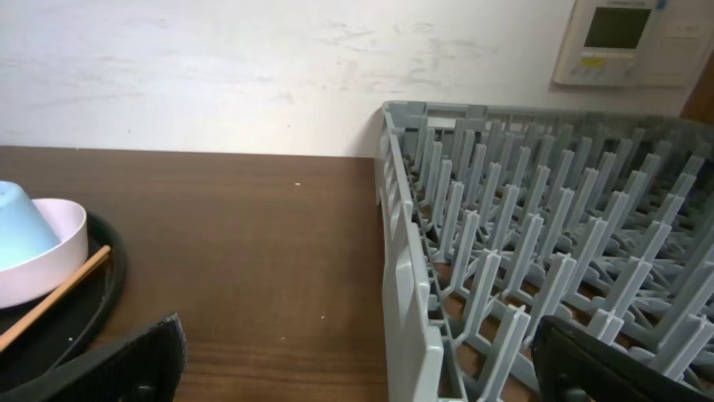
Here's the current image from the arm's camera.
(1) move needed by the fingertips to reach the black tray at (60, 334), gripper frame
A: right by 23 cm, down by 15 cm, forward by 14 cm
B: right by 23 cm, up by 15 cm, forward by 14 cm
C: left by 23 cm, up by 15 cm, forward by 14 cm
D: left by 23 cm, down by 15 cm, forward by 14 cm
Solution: D
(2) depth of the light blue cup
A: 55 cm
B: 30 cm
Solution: B
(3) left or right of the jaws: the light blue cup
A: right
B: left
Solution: B
